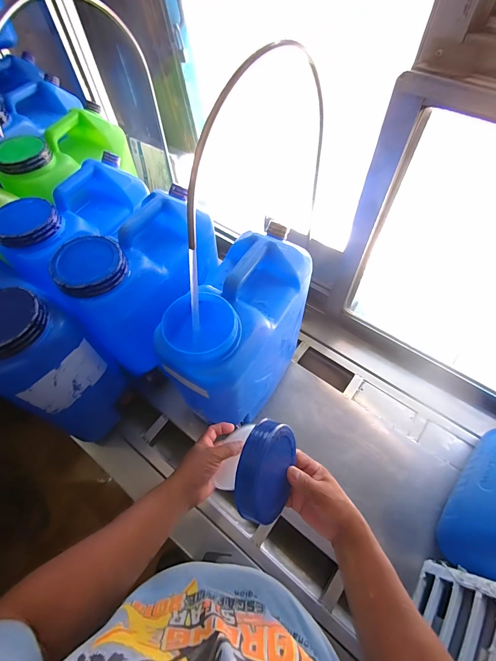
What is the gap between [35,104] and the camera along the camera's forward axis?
0.93 meters

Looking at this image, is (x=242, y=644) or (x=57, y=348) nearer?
(x=242, y=644)

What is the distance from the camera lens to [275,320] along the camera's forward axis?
0.56 meters

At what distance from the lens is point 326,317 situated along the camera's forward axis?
0.96m

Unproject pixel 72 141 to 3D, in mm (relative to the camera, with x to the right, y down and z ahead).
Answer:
(-466, -502, 843)

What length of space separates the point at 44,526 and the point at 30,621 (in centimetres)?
134.9

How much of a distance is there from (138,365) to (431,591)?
2.452 ft

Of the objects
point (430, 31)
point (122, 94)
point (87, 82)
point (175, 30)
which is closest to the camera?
point (430, 31)

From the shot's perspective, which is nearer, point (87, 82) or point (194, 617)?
point (194, 617)

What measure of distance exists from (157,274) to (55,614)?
0.48 m

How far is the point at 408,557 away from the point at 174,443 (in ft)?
1.90

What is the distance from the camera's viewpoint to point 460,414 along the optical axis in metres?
0.80

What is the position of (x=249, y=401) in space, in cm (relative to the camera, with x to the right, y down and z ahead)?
(0.3, 13.9, 62.3)

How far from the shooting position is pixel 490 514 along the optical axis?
54.5 centimetres

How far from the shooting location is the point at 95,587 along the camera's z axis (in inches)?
13.64

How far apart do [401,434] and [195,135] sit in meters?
1.46

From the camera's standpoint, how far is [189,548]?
696 millimetres

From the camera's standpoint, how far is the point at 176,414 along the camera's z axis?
0.83m

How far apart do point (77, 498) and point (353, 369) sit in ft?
4.40

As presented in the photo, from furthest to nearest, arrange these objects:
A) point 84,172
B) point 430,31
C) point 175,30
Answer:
1. point 175,30
2. point 84,172
3. point 430,31

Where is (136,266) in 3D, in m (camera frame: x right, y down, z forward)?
(-0.202, -0.115, 0.577)

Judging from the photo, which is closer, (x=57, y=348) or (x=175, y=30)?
(x=57, y=348)

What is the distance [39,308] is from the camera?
1.616 ft
